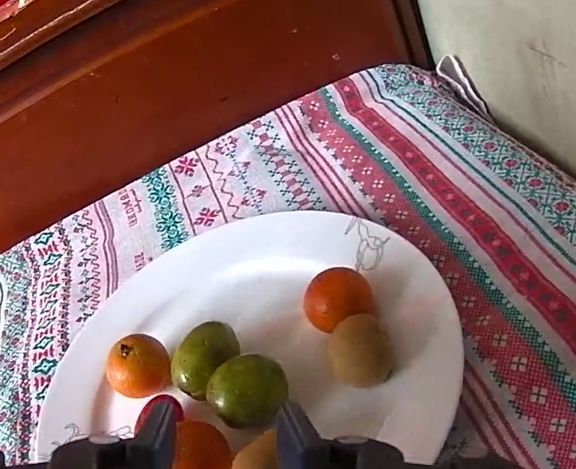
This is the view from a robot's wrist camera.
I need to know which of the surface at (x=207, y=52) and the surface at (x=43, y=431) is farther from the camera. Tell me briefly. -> The surface at (x=207, y=52) lies farther out.
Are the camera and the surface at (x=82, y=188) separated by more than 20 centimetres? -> yes
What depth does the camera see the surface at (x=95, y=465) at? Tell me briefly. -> 8.1 centimetres, roughly.
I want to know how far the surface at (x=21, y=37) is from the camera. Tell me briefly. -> The surface at (x=21, y=37) sits about 30.6 centimetres away.
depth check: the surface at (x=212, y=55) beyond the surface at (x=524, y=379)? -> yes
